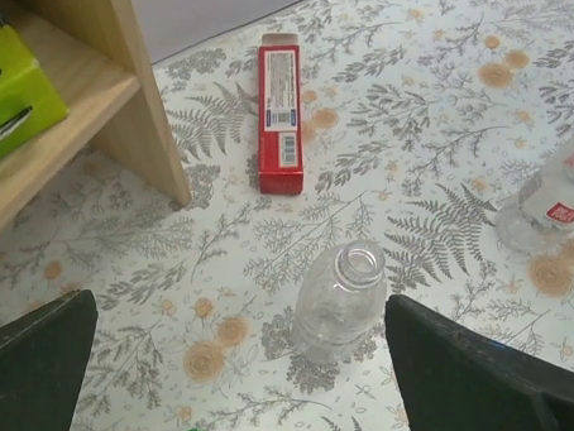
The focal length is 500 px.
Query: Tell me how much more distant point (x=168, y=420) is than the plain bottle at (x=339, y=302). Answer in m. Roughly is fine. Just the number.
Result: 0.12
